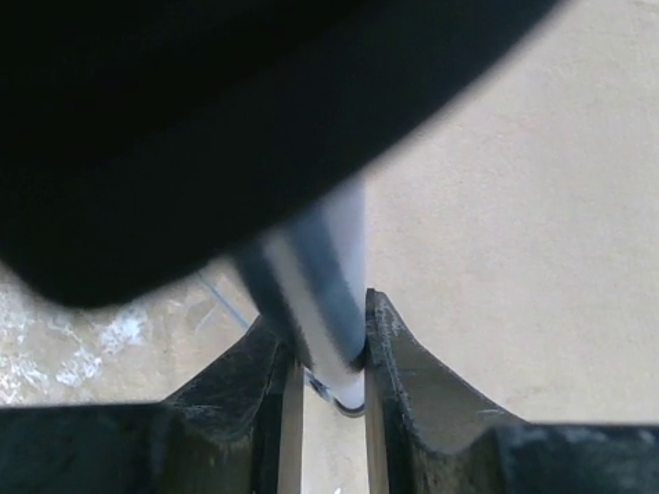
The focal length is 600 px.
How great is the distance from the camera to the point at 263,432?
2.79 inches

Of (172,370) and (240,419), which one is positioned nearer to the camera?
(240,419)

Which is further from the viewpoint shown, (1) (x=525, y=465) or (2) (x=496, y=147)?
(2) (x=496, y=147)

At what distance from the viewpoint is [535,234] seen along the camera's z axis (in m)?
0.340

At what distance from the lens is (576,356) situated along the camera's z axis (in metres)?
0.339

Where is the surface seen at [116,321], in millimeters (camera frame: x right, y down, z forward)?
(-107, 37, 304)

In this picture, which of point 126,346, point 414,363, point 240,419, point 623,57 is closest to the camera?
point 240,419

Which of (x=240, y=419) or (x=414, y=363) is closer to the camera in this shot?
(x=240, y=419)

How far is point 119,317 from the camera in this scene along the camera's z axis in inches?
12.01

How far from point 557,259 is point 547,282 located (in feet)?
0.049

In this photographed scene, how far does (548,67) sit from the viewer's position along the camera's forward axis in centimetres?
34.8

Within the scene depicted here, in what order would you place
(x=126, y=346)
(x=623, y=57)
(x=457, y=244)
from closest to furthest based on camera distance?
(x=126, y=346) → (x=457, y=244) → (x=623, y=57)

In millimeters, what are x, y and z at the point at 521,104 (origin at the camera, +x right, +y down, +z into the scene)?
(111, -83, 344)

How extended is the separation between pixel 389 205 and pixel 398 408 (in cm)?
25.5

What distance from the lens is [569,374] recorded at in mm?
338

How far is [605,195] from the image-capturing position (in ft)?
1.142

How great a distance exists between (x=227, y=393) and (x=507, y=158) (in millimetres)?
290

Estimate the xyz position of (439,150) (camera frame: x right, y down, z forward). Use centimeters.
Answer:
(6.2, -5.4, 33.5)

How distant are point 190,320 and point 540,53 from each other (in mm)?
250

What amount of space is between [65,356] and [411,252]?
0.185 m

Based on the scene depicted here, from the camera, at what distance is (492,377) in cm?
33.1

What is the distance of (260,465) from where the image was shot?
0.060m

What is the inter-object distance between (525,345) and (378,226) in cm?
10.6
